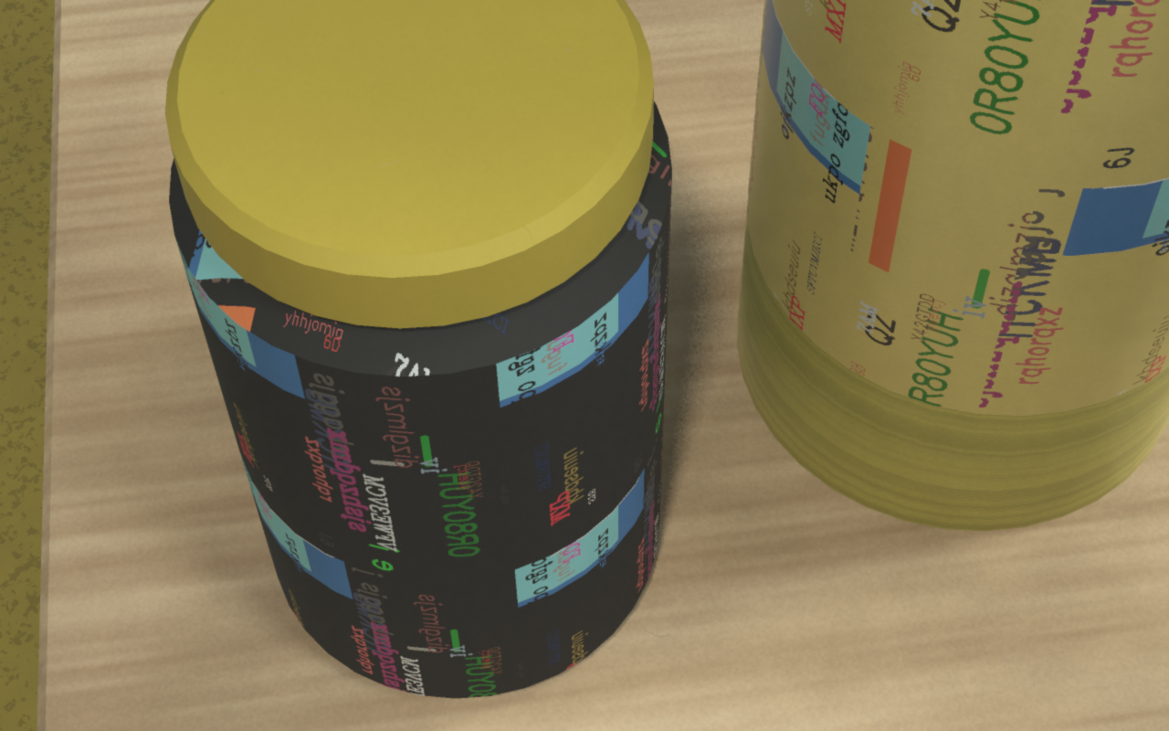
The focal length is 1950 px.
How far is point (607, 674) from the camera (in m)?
0.35
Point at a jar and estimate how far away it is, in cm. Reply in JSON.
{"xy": [435, 317], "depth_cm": 25.4}
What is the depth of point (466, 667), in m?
0.33
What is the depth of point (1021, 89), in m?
0.27
